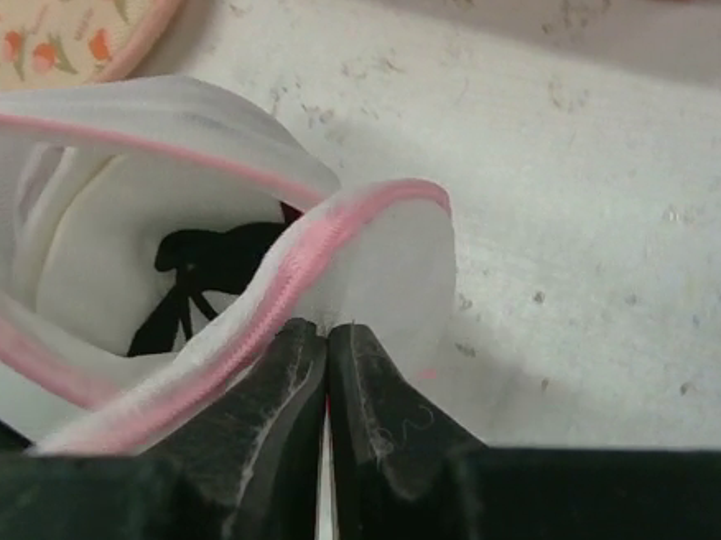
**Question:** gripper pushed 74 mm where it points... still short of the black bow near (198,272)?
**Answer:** yep

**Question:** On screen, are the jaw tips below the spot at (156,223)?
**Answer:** yep

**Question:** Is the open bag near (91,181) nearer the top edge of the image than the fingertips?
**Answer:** yep

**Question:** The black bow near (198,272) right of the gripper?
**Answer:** nope

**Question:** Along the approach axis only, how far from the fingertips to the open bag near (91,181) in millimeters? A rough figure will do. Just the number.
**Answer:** 111

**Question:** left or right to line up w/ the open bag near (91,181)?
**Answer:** left

